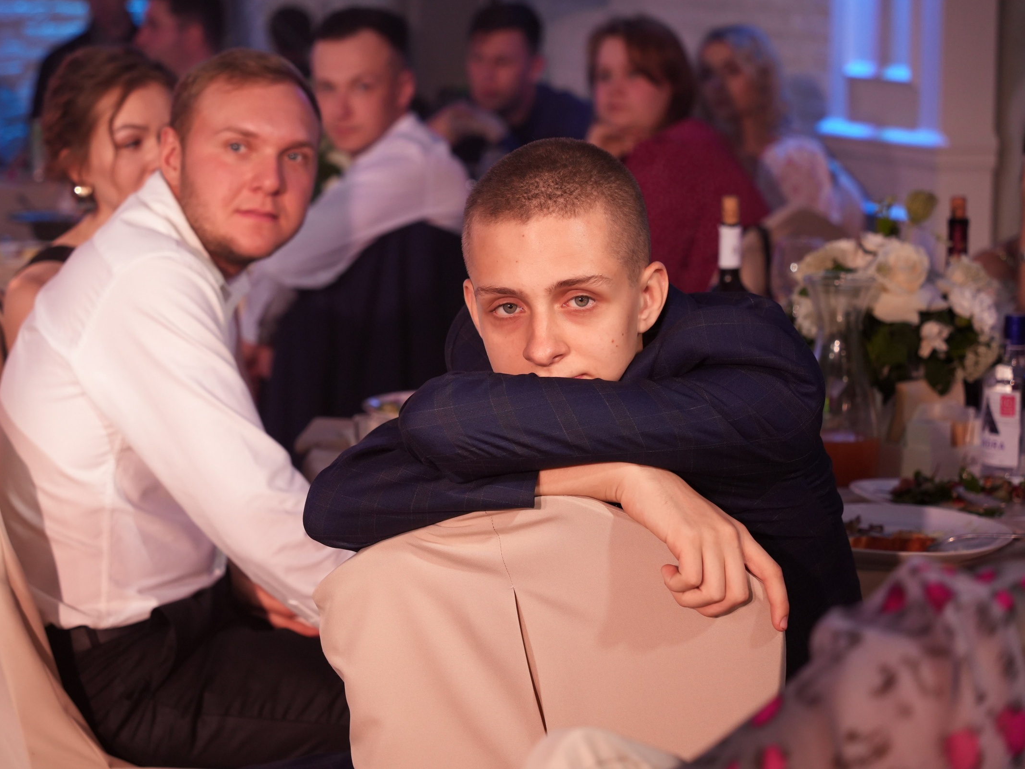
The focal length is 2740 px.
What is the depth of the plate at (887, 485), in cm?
337.2
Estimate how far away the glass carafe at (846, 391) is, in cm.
354.7
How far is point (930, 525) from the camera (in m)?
3.091
